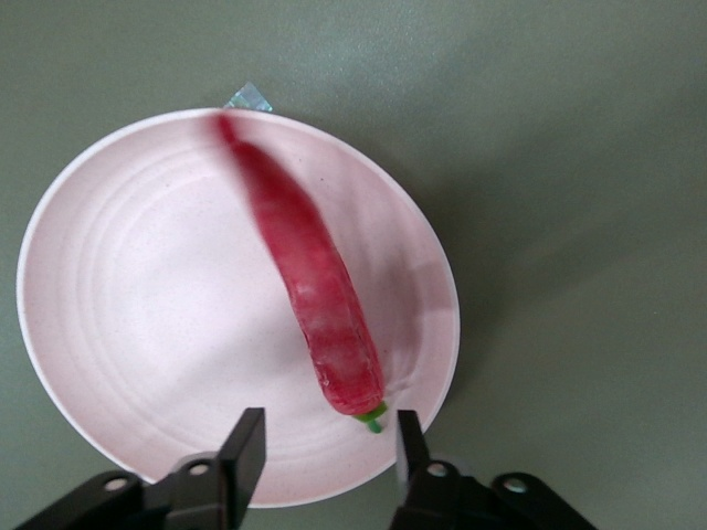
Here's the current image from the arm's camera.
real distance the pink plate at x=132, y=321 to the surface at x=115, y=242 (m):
0.04
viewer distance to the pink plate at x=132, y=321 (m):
0.21
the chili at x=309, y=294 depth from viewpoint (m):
0.18
